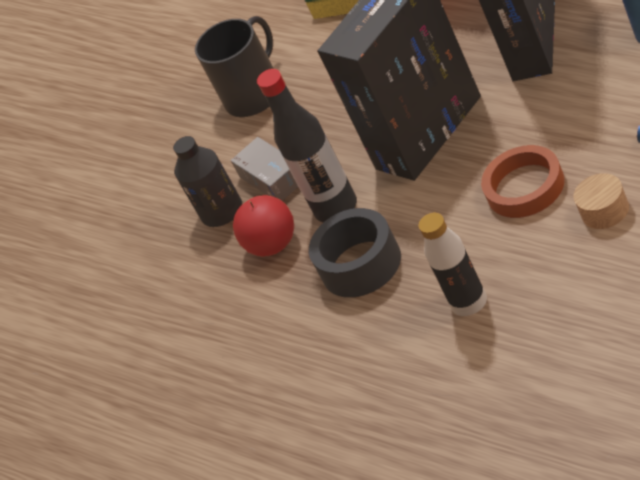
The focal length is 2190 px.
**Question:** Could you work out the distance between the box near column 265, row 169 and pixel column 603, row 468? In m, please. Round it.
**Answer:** 0.7

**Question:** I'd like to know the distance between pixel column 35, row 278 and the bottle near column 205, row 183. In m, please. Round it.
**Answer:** 0.3

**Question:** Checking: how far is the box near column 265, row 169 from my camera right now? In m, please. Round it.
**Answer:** 2.8

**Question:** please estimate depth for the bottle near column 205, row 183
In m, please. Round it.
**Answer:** 2.8

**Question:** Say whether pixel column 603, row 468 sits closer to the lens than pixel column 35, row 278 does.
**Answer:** Yes

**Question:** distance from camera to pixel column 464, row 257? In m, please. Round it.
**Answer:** 2.5

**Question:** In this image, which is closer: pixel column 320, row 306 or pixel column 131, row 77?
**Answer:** pixel column 320, row 306

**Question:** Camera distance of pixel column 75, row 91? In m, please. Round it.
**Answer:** 3.2

